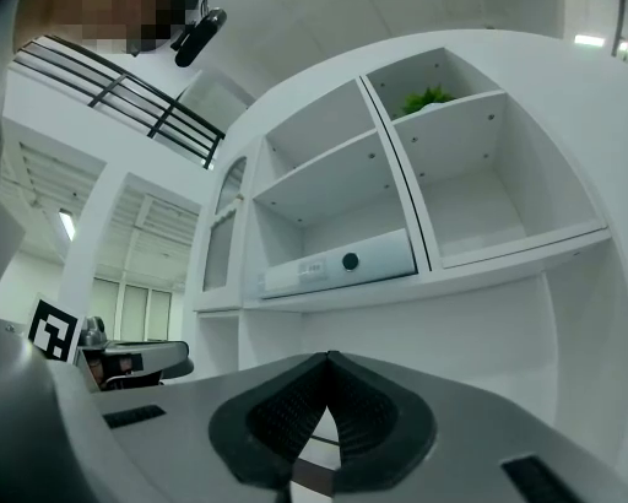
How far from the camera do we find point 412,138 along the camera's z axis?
33.3 centimetres

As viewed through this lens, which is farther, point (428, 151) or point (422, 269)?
point (428, 151)

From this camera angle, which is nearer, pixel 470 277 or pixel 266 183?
pixel 470 277

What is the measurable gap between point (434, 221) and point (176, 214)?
8.243 ft

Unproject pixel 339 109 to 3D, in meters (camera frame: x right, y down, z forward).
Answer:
(0.078, -0.483, 0.546)

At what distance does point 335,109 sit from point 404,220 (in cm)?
43.9

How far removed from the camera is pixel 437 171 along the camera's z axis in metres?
0.412

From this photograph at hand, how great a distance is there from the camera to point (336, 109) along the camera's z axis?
1.793ft

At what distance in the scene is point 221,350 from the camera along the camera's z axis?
0.569m

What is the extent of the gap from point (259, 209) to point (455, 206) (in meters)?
0.550

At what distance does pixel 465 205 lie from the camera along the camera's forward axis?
0.389 m

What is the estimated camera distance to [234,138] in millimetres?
1720

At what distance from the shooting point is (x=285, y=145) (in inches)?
26.88

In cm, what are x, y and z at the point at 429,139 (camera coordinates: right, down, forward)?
(24.7, -24.9, 32.9)

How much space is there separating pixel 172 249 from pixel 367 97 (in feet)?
11.744

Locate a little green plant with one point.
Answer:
(427, 99)

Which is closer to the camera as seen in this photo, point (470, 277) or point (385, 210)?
point (470, 277)

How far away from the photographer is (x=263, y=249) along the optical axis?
1.702 ft
